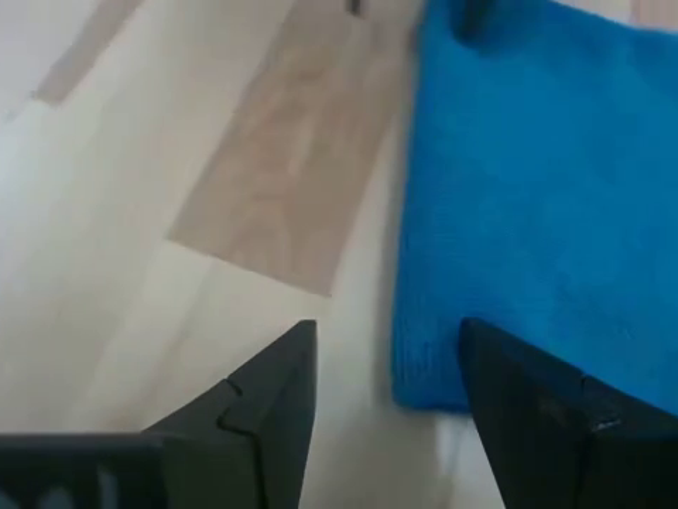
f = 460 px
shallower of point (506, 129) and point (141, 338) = point (141, 338)
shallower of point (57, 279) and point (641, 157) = point (57, 279)
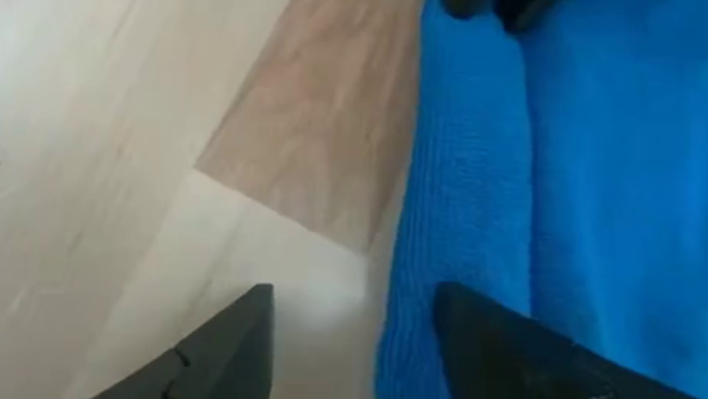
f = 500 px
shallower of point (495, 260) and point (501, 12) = point (495, 260)
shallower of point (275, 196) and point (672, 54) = point (275, 196)
